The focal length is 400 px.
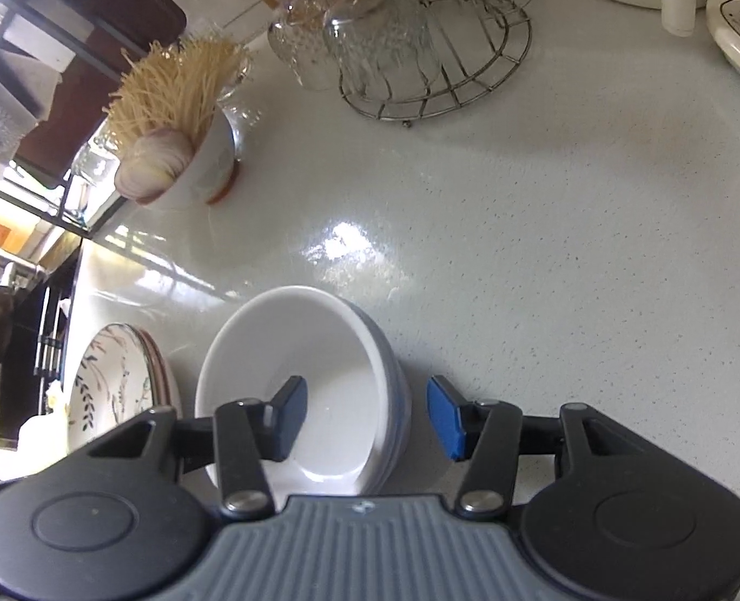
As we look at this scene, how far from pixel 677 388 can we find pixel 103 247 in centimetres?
64.4

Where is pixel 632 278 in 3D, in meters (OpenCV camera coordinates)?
(0.132, -0.010, 0.170)

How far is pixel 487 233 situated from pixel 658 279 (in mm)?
99

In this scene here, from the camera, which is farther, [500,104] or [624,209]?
[500,104]

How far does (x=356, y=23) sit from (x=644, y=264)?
8.16 inches

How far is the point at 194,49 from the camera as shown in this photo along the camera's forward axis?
28.0cm

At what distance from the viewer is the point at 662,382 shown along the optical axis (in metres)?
0.150

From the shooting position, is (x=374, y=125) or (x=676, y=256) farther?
(x=374, y=125)

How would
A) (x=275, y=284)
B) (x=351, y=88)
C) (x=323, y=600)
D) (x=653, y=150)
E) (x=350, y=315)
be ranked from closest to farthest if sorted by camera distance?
1. (x=323, y=600)
2. (x=350, y=315)
3. (x=653, y=150)
4. (x=275, y=284)
5. (x=351, y=88)

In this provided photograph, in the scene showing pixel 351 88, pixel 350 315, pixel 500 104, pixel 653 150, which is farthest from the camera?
pixel 351 88

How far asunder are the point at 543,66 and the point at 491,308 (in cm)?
18.0

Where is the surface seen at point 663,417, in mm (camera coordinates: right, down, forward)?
(136, 55, 145)

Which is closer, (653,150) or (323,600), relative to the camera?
(323,600)

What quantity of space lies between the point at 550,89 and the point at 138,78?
0.351 meters

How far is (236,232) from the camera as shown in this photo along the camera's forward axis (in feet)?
1.070

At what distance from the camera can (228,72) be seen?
286 millimetres

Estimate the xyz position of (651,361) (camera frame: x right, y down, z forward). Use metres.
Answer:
(0.133, 0.030, 0.155)

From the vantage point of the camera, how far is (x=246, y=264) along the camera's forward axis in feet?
1.004

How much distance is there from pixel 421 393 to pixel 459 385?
0.021 meters

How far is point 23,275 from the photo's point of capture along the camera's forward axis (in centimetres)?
67.3

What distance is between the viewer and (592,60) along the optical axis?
21.1cm

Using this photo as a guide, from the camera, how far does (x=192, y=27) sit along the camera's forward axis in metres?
0.362

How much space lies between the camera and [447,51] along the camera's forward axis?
26.0cm
